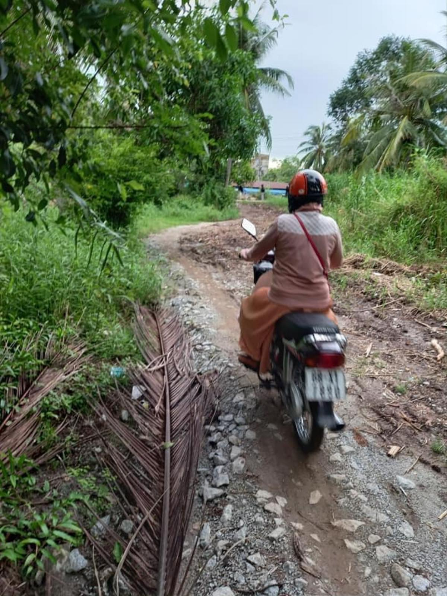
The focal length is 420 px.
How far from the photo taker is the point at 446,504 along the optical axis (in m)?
2.43

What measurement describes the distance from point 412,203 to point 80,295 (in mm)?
5962

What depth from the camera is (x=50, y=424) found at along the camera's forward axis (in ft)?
9.34

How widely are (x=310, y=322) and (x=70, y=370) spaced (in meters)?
1.88

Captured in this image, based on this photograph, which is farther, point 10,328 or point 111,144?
point 111,144

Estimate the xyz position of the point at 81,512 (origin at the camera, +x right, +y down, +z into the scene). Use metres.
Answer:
(-0.78, 1.18, 2.30)

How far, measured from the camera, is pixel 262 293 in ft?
10.2

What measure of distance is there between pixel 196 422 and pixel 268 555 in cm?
91

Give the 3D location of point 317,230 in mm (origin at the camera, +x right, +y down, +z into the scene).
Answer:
(617, -441, 2752)

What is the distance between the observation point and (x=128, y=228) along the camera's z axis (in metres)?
8.54

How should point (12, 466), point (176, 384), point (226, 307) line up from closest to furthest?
point (12, 466) → point (176, 384) → point (226, 307)

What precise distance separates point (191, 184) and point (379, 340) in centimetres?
1707

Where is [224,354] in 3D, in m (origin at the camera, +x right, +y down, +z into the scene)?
(0.01, 0.56, 4.18)

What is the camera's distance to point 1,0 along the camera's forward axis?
0.96 metres

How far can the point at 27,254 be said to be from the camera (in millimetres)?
4488

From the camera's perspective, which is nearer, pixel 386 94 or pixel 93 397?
pixel 93 397

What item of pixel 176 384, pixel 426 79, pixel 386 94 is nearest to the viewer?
pixel 176 384

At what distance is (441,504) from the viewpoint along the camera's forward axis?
2428 mm

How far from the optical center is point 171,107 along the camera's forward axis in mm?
2328

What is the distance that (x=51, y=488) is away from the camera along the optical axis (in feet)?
8.00

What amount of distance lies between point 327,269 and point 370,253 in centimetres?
471

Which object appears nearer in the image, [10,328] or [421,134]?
[10,328]

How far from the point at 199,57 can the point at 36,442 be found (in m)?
3.17
